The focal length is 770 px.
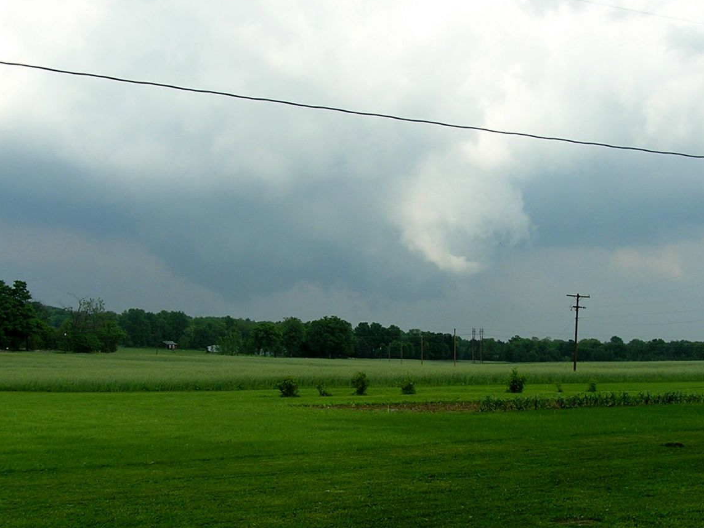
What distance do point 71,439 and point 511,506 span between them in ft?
46.5

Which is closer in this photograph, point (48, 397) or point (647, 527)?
point (647, 527)

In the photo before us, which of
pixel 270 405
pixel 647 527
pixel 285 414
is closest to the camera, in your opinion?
pixel 647 527

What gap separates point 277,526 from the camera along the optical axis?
400 inches

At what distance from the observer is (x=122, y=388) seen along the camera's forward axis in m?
52.5

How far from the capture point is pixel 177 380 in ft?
177

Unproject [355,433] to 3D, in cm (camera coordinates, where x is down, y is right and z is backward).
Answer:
(491, 9, -2201)

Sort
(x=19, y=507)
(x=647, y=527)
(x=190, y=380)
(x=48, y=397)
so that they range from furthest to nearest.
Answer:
(x=190, y=380)
(x=48, y=397)
(x=19, y=507)
(x=647, y=527)

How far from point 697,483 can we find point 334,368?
198 ft

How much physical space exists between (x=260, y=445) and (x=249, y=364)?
6185 centimetres

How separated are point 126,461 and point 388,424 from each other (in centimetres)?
1033

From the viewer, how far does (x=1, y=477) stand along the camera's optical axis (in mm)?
14587

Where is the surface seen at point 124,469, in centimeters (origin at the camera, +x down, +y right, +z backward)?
(416, -458, -1544)

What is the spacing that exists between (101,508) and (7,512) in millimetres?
1320

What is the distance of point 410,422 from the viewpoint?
25913 mm

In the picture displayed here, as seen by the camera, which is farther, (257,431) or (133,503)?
(257,431)

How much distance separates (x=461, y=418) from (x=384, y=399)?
12095 millimetres

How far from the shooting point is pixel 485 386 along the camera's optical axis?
58.1 meters

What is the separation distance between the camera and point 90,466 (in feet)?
52.5

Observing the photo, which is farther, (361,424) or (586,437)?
(361,424)

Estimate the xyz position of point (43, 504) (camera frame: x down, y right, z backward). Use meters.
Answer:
(3.76, -4.79, -11.94)

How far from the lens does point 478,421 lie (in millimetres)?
26348

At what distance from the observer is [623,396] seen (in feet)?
121
